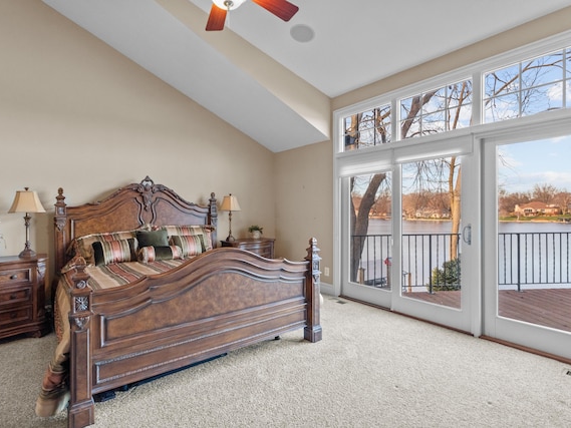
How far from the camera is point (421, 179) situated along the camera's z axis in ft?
12.6

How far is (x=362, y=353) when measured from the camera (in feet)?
9.40

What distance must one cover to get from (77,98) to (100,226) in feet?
5.24

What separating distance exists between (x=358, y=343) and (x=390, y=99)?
113 inches

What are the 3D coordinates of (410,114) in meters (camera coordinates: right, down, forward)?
(1.49, -1.18, 3.90)

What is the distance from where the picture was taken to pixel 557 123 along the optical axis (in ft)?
9.31

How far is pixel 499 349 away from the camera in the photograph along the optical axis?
2.98m

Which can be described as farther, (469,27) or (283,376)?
(469,27)

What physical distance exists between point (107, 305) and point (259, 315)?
1.22 meters

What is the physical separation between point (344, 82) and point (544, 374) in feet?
12.0

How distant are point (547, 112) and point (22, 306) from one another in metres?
5.19

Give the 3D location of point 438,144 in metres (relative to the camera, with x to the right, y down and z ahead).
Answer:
(1.65, -0.75, 3.57)

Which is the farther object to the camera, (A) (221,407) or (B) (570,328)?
(B) (570,328)

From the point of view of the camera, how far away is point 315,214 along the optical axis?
4.97 meters

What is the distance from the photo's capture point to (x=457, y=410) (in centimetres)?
209

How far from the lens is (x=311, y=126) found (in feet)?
14.9

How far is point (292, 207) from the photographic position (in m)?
5.36

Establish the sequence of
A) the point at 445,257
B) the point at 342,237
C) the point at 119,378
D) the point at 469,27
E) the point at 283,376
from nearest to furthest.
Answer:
the point at 119,378 < the point at 283,376 < the point at 469,27 < the point at 445,257 < the point at 342,237

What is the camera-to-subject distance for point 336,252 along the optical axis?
184 inches

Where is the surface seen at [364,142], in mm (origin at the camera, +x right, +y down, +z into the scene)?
(1068, -964, 4406)

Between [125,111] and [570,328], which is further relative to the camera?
[125,111]

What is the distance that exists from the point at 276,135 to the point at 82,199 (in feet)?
9.33

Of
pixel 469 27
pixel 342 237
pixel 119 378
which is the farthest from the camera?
pixel 342 237
